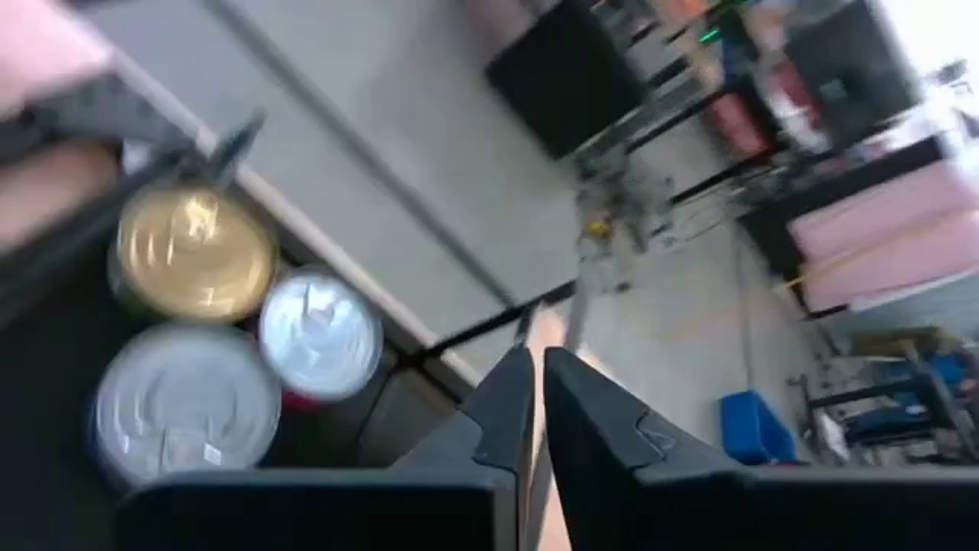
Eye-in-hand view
> Hey, how wide's the silver-lidded can located at (321,337)?
0.084m
> How far does the silver-lidded can located at (321,337) lie from the point of view of this shot?
0.318m
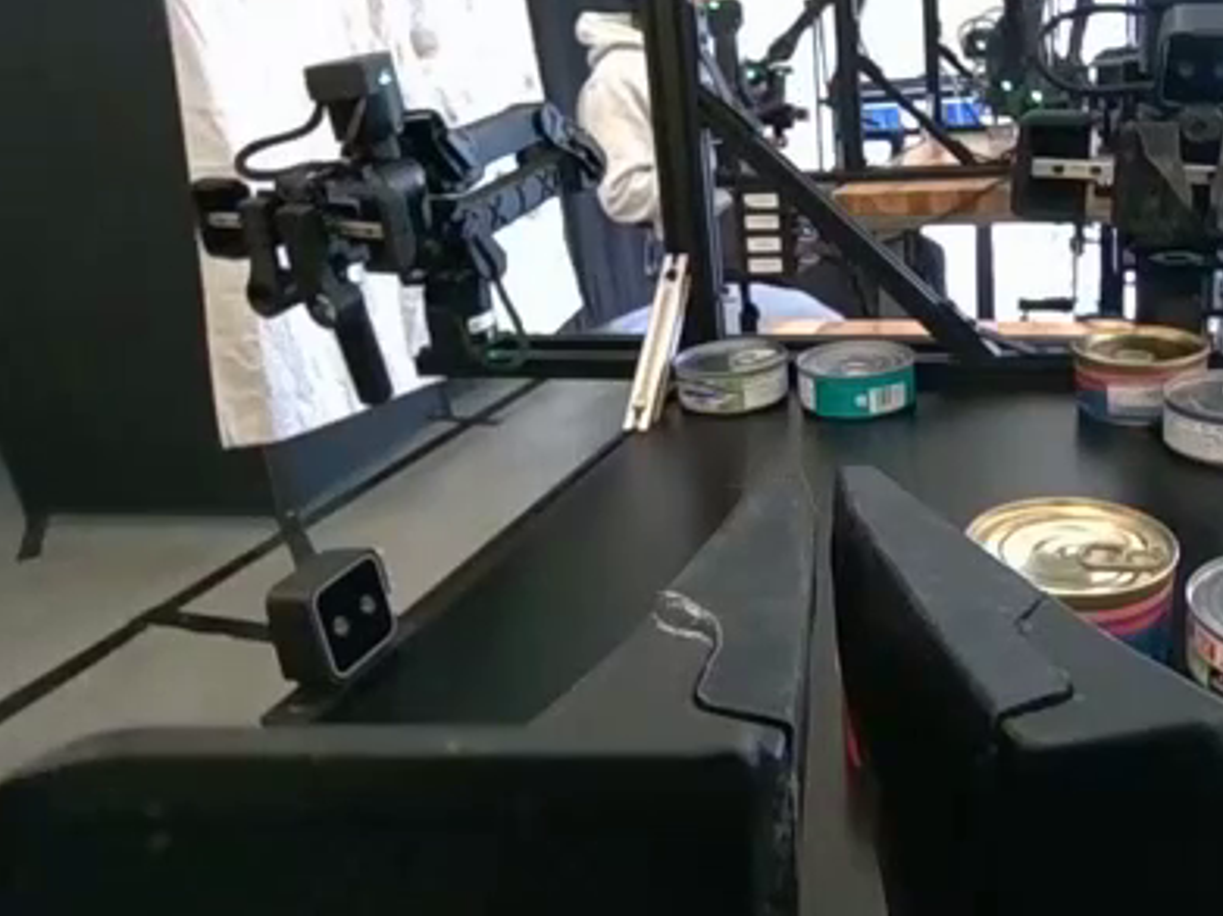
> Hey, how wide's the gold-lidded tin located at (1133,357)?
0.070m
> How far does the gold-lidded tin located at (1133,357) lie from the point of view of this shot?
0.677m
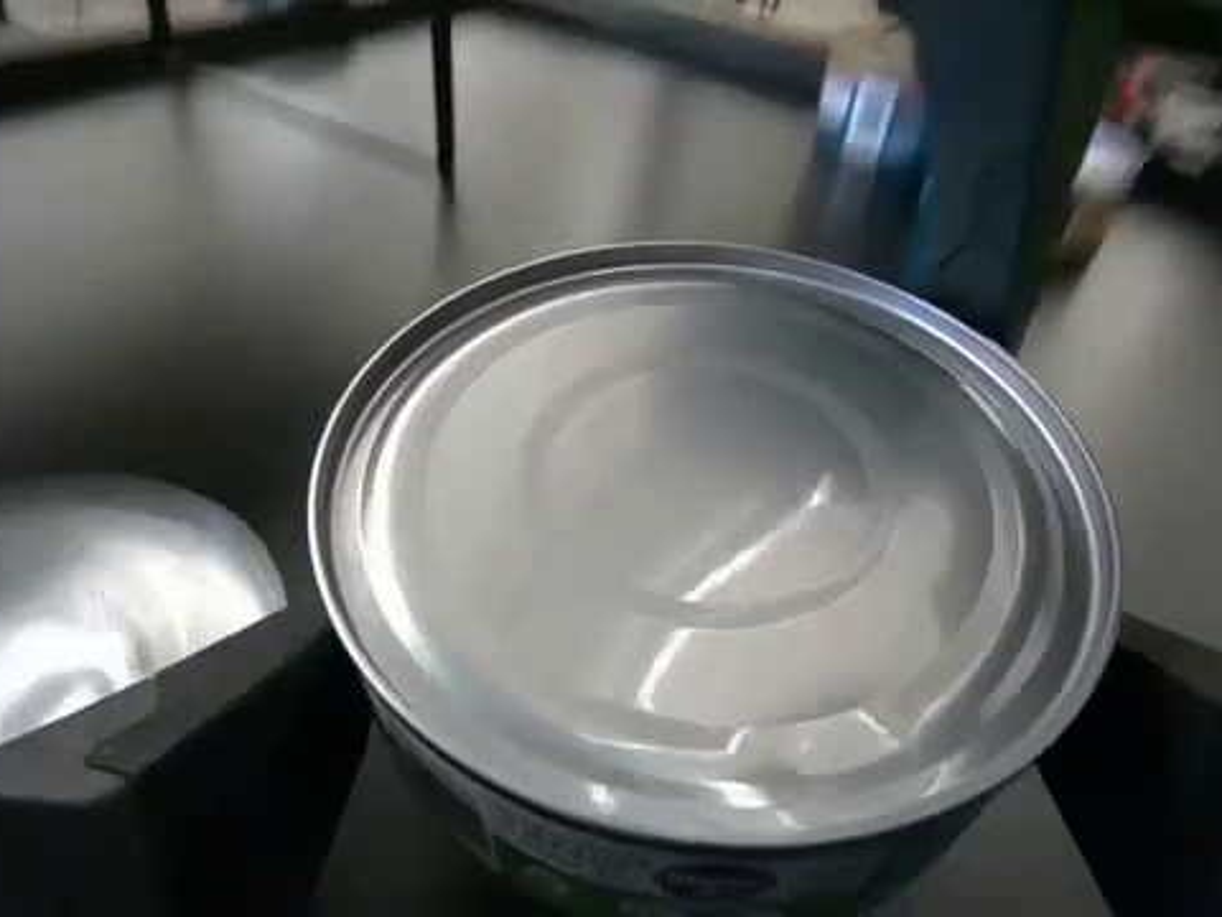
> Hey, how wide's the silver lid located at (711,518)?
0.081m
> How far does the silver lid located at (711,518) lie from the point of view of this shot?
0.088m
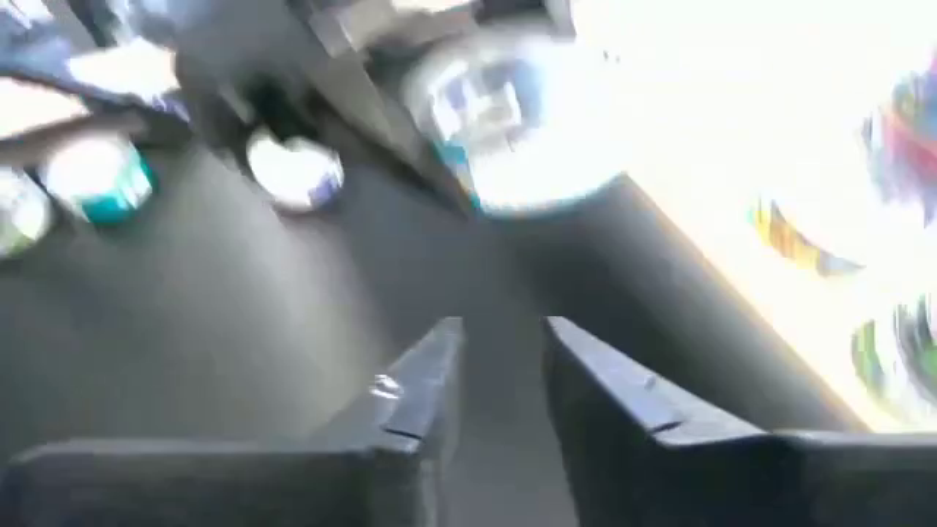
> Hey, how wide's the teal-labelled can located at (95,176)?
0.094m
> How far does the silver-lidded can located at (24,199) lie from the point of view of this shot?
0.458m
